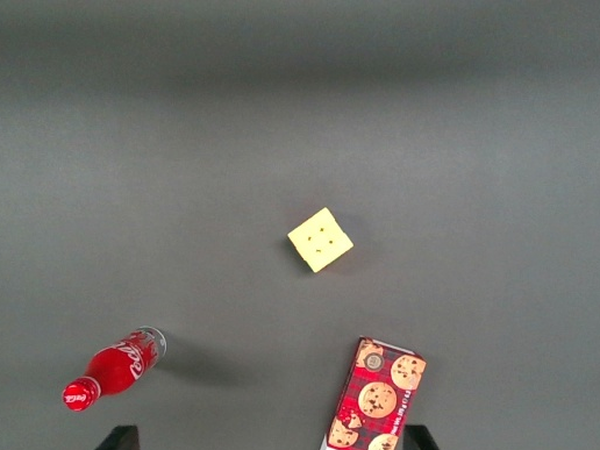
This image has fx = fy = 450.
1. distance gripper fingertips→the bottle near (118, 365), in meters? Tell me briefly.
The distance from the fingertips to the bottle near (118, 365) is 0.372 m.
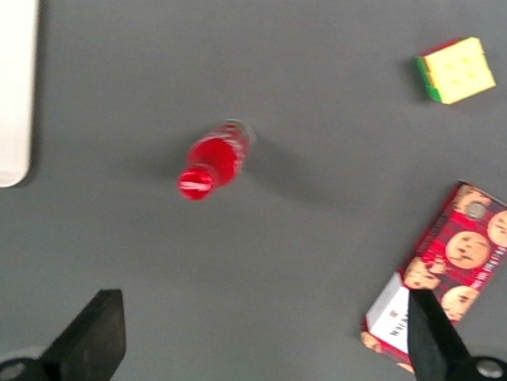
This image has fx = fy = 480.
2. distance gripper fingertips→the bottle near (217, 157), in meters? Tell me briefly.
The distance from the fingertips to the bottle near (217, 157) is 0.314 m.
